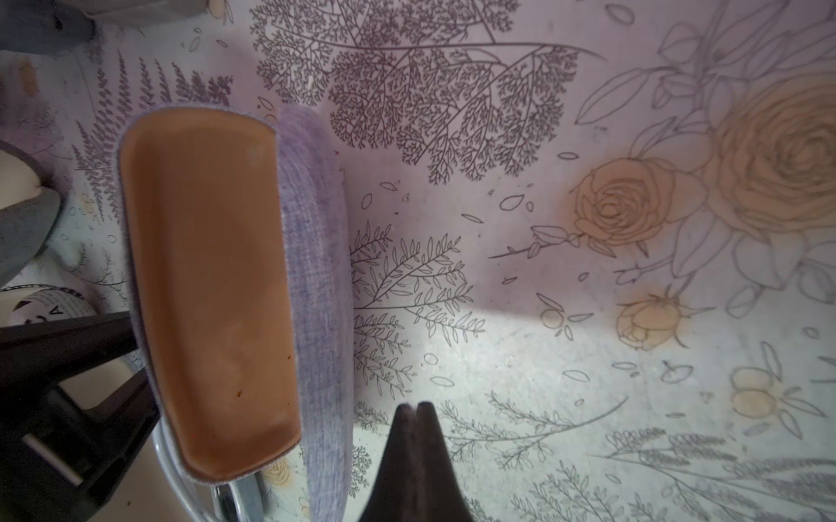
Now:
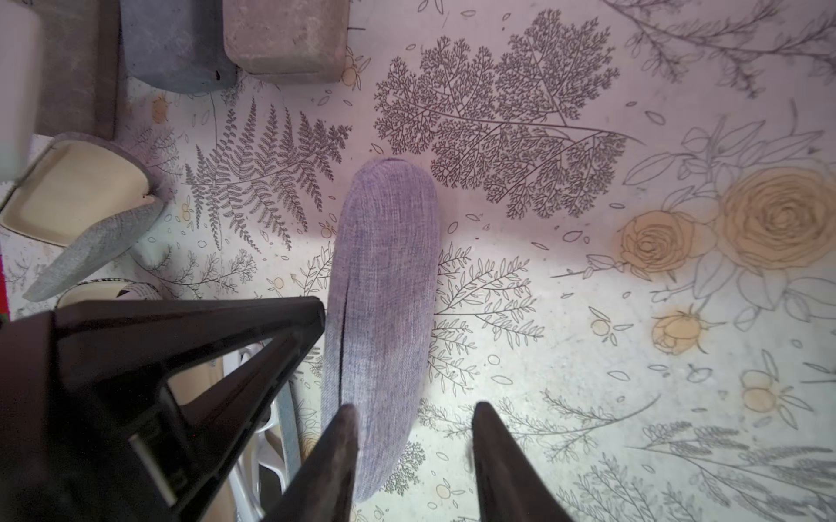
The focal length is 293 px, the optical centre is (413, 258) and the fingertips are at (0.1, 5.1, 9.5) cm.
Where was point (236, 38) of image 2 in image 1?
out of view
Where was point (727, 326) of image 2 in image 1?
[716, 312]
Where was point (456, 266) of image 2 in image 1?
[376, 250]
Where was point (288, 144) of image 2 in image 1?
[168, 108]
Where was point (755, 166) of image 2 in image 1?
[769, 77]
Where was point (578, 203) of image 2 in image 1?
[517, 156]
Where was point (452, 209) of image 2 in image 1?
[363, 176]
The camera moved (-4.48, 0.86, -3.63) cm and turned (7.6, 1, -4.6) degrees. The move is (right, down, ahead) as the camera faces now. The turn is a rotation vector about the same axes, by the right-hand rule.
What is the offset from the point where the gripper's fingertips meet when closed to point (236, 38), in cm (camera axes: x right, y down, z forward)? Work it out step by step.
In image 1: out of view, so can't triangulate
Estimated depth ≈ 16.9 cm
Right of the camera ≈ -10.2 cm
Down from the camera ≈ -11.9 cm
From the fingertips = (right, down, depth) − fingertips = (-10.2, -11.9, 16.9) − (0.1, 5.1, 9.5) = (-10.3, -17.0, 7.4) cm
Between the fingers? no
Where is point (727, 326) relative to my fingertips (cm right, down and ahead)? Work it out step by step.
In image 1: (716, 312)
Lens distortion: small
With the camera's turn undone = (716, 312) rotated by (-7.6, -1, 4.6) degrees = (710, 377)
Parallax in y = 377 − 326 = 51 px
Pixels from centre = 377 − 258 = 119 px
Depth = (focal length × move down − pixels from centre × move ahead) / parallax = (293 × 0.86 − 119 × (-3.63)) / 51 = (251.98 − (-431.97)) / 51 = 683.95 / 51 = 13.4 cm
Right of the camera ≈ 14.4 cm
Down from the camera ≈ 2.9 cm
From the fingertips = (right, down, depth) − fingertips = (14.4, 2.9, 13.4) − (0.1, 5.1, 9.5) = (14.3, -2.2, 3.9) cm
Between the fingers? no
